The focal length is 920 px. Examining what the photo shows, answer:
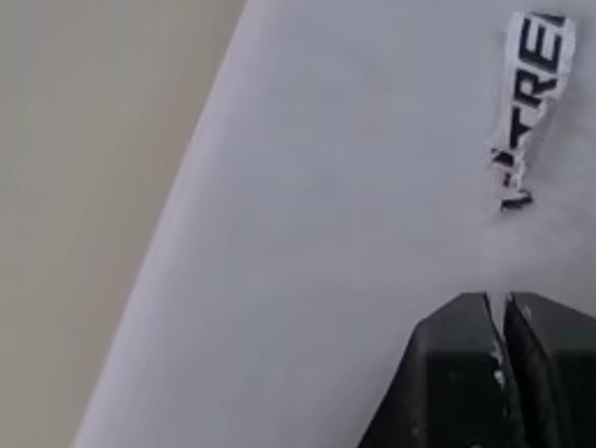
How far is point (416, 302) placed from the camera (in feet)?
0.326

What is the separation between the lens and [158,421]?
90 mm

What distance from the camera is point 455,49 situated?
0.120 meters

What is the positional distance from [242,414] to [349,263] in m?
0.021

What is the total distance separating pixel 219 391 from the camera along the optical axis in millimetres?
92

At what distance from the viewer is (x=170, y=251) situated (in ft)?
0.332

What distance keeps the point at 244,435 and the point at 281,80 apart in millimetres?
46

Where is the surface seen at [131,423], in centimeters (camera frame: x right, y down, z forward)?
(-1.6, 1.9, 9.0)

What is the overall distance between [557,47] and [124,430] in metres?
0.075

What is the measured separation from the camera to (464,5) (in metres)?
0.125

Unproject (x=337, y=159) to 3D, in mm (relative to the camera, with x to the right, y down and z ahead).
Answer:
(5, -8, 109)

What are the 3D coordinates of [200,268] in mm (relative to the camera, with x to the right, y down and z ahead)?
(-10, 5, 100)

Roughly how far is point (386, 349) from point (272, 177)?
0.025 metres

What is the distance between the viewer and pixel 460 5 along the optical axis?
12.5 centimetres

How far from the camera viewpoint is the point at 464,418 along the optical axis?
7.2cm

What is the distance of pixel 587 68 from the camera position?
0.396 ft
